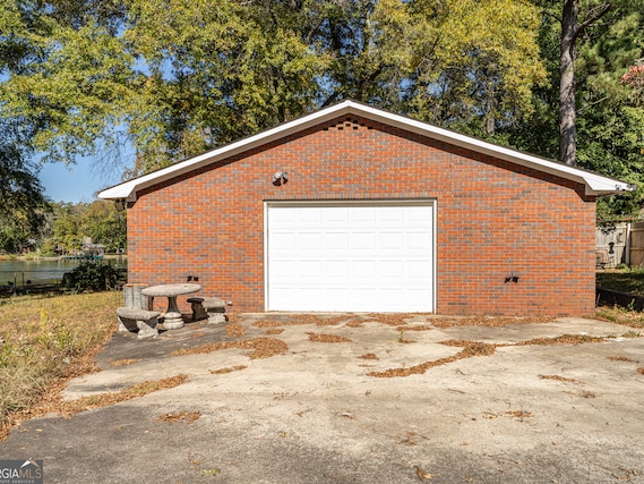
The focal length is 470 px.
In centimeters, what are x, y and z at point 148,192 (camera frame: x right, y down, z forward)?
(-378, -109, 1030)

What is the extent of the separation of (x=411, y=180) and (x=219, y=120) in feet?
35.2

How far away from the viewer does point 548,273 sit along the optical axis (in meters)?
9.50

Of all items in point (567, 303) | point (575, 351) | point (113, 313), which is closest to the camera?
point (575, 351)

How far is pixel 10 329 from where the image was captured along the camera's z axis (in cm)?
962

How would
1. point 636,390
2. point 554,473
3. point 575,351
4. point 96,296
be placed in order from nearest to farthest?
1. point 554,473
2. point 636,390
3. point 575,351
4. point 96,296

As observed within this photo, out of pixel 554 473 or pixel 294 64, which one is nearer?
pixel 554 473

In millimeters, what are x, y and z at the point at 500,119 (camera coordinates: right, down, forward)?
(8332, -5694, 21593)

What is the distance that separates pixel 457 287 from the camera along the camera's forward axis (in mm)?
9726

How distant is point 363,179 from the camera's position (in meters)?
9.93

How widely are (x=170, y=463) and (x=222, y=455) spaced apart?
374mm

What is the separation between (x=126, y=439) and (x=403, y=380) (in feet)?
9.64

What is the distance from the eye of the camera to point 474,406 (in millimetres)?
4483

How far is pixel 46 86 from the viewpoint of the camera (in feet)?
52.4

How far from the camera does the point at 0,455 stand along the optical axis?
12.1ft

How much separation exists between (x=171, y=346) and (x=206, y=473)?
14.4ft

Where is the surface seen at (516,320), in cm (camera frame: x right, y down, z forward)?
(383, 153, 910)

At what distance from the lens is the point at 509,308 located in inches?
376

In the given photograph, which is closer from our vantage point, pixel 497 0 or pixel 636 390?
pixel 636 390

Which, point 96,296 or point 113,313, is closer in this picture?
point 113,313

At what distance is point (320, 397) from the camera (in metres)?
4.82

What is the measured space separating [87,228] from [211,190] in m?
63.8

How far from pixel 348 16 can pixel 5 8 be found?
40.4 feet
